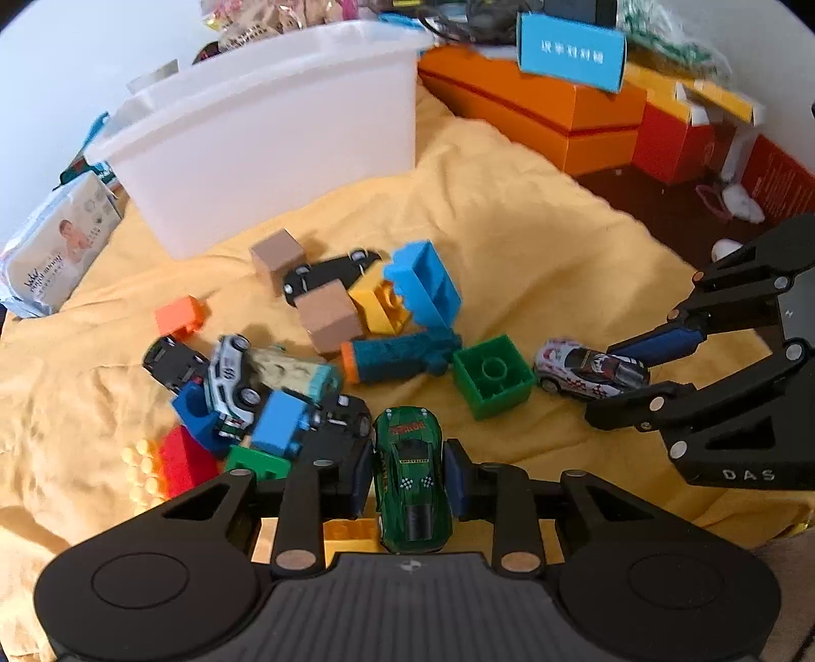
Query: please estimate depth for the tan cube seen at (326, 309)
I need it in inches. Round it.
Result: About 8 in from the camera.
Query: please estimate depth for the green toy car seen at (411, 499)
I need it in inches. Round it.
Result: About 5 in from the camera.
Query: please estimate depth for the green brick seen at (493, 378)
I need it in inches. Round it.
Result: About 7 in from the camera.
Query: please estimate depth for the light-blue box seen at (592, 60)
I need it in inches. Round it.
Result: About 9 in from the camera.
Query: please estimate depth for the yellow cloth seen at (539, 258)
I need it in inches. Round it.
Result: About 9 in from the camera.
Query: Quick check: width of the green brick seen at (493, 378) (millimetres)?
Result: It's about 35 mm across.
